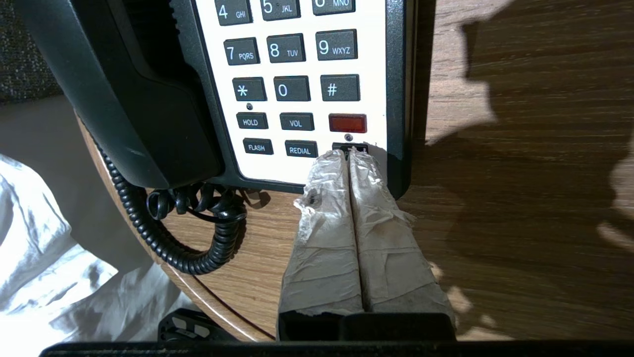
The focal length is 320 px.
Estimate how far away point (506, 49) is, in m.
0.12
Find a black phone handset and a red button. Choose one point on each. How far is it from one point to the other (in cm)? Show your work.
Black phone handset: at (124, 89), depth ≈ 11.9 cm
Red button: at (348, 123), depth ≈ 11.9 cm
Gap across the image ≈ 8.6 cm
Depth gap = 11.9 - 11.9 = 0.0 cm
Distance = √(gap across the image² + depth gap²) = √(8.6² + 0.0²) = 8.6 cm
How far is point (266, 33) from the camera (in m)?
0.11
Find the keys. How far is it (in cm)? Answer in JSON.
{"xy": [292, 89], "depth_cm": 12.0}
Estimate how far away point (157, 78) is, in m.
0.12
